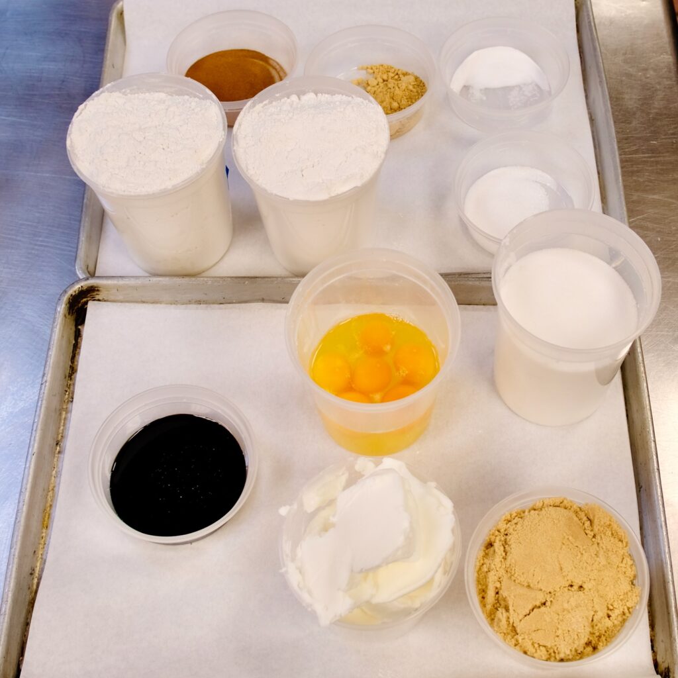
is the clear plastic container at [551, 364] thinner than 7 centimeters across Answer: Nope
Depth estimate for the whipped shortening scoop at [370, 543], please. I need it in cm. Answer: 72.8
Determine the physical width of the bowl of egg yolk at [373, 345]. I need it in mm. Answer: 123
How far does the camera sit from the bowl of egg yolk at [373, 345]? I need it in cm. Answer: 84.7
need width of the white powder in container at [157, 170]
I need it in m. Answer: 0.100
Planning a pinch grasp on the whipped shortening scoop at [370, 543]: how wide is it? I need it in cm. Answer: 11.3
